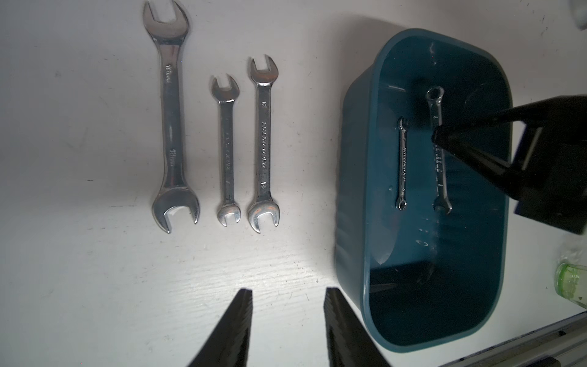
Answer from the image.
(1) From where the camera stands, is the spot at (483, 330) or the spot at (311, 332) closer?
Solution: the spot at (311, 332)
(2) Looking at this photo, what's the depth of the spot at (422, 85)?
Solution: ~23.2 cm
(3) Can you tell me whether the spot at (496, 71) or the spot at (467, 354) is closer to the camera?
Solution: the spot at (496, 71)
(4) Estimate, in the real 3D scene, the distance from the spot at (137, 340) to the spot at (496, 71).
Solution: ~38.2 cm
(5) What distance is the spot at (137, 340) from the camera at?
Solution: ~16.6 cm
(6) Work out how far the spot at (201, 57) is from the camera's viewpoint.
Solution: ~17.5 cm
